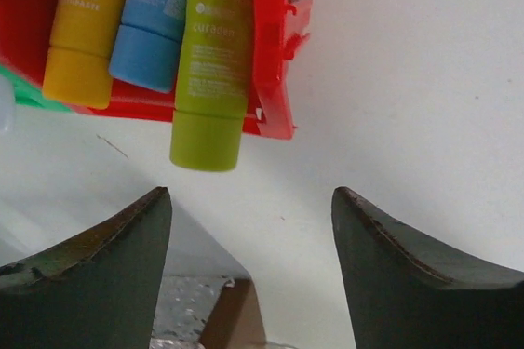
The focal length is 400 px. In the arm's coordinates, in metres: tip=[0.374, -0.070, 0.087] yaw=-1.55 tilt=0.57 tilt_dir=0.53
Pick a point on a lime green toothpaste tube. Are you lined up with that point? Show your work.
Lime green toothpaste tube: pixel (214, 73)
Where the gripper would land: (295, 127)
Offset right in the image ≈ -0.018 m
Offset up in the image ≈ 0.042 m
Image right, in the arm's axes = (cos(yaw), sin(yaw)) = (cos(-1.55), sin(-1.55)) = (0.021, -1.000)
Image up, in the arm's axes = (-sin(yaw), cos(yaw)) = (1.000, 0.021)
Move = offset right × image right + offset up × image up = -0.018 × (0.021, -1.000) + 0.042 × (1.000, 0.021) = (0.042, 0.019) m
Target = tip + move = (0.374, -0.070) + (0.042, 0.019) = (0.416, -0.051) m
Length of the move = √(0.042² + 0.019²) = 0.046 m
Lined up (within 0.02 m)? 0.046 ≥ 0.02, so no
